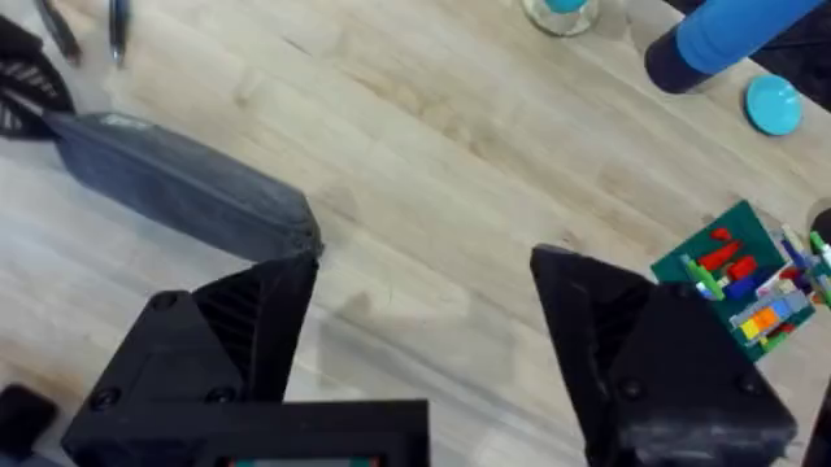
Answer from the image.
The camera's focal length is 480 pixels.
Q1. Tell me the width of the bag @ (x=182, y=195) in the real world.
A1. I'd estimate 8.1 cm.

